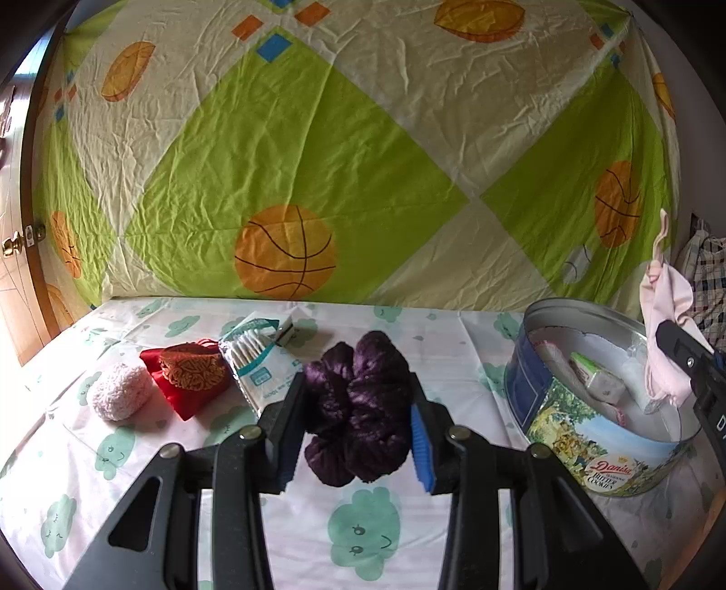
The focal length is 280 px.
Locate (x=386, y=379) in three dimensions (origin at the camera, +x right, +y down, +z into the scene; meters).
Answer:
(0.012, 0.026, 0.103)

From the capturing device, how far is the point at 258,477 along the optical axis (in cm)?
6.4

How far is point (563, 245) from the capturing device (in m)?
0.337

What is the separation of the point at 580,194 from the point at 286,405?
47.7 cm

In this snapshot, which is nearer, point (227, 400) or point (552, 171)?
point (227, 400)

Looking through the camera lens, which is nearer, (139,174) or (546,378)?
(546,378)

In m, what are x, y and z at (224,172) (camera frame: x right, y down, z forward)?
(-0.171, -0.180, 0.302)

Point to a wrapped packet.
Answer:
[594,379]

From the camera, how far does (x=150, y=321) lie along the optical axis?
364 millimetres

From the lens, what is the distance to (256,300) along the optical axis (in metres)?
0.414

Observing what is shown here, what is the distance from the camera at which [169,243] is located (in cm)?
35.4

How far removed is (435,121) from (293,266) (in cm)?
26.7

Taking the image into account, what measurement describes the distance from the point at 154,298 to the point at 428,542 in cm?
55.2

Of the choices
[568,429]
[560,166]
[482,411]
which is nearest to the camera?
[568,429]

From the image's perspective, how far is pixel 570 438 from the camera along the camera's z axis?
14.0 cm

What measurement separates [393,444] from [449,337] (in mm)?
269

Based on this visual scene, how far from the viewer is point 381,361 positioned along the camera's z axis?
0.104m

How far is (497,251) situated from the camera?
1.186 feet
